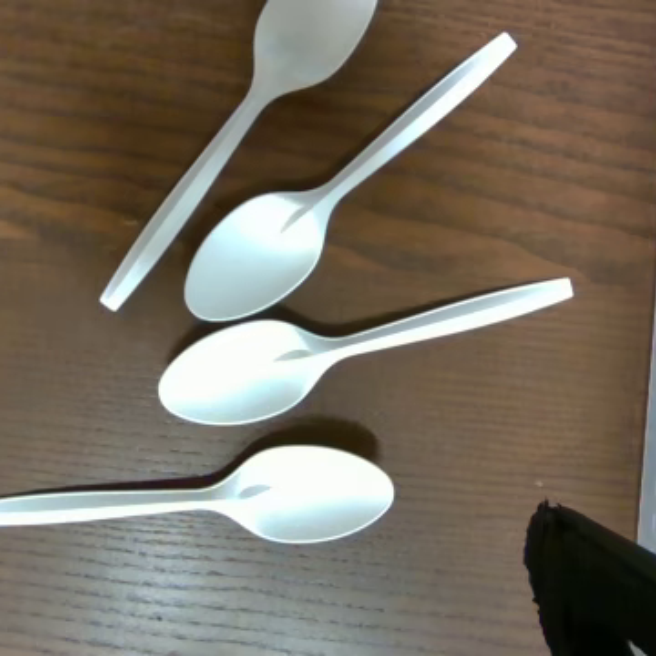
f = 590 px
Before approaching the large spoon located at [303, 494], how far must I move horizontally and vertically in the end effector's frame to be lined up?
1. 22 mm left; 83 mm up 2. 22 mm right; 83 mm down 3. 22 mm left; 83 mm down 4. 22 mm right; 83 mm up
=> 2
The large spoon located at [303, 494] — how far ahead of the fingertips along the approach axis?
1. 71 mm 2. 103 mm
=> 2
